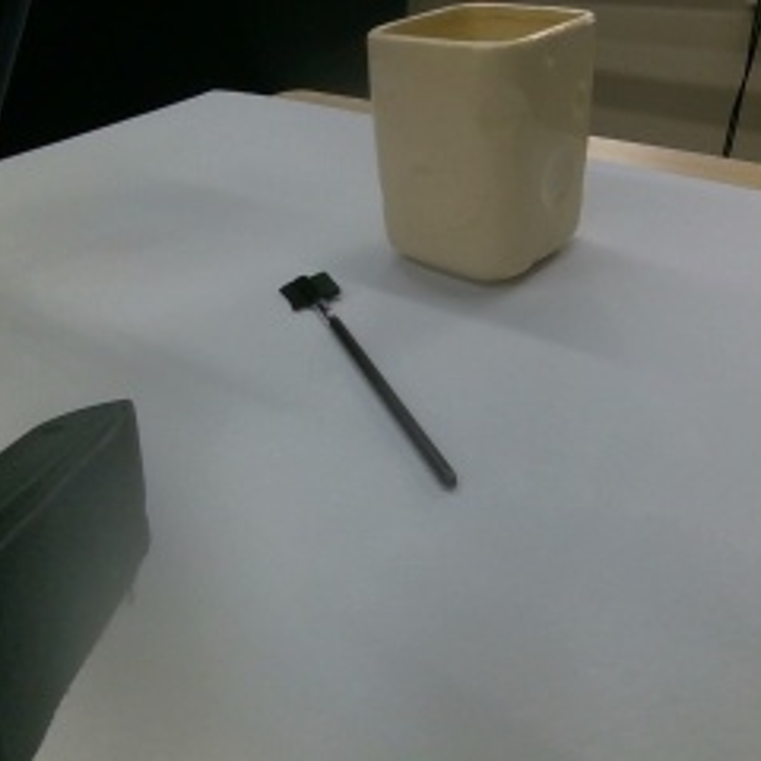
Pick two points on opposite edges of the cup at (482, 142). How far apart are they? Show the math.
Actual size: about 9.9 cm
Opposite edges: (375, 142), (588, 142)
Apparent size = 588 - 375 = 213 px
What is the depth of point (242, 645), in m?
0.189
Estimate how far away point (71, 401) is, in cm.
28.4
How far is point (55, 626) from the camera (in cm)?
6.8
